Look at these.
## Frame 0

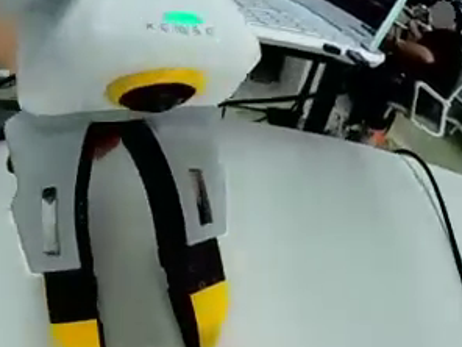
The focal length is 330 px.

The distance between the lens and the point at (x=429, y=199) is 346 mm.
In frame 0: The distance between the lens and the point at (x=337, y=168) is 330 mm.
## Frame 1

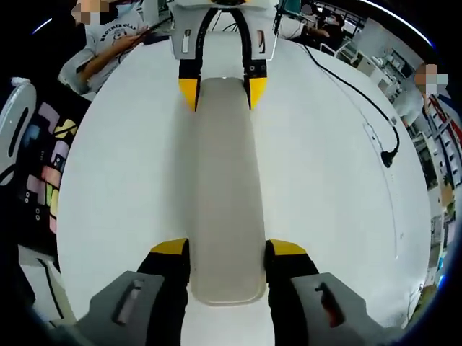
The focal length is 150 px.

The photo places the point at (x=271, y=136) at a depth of 175 mm.
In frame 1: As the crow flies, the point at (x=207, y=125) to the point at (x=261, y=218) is 88 mm.
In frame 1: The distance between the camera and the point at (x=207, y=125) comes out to 126 mm.
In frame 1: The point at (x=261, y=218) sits 101 mm from the camera.
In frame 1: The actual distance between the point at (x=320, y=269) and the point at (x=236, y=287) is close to 105 mm.
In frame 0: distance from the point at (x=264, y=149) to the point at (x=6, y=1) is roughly 271 mm
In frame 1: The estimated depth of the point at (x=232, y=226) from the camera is 97 mm.
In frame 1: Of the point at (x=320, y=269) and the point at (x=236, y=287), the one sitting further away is the point at (x=320, y=269).
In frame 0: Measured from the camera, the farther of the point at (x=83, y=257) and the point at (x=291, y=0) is the point at (x=291, y=0).
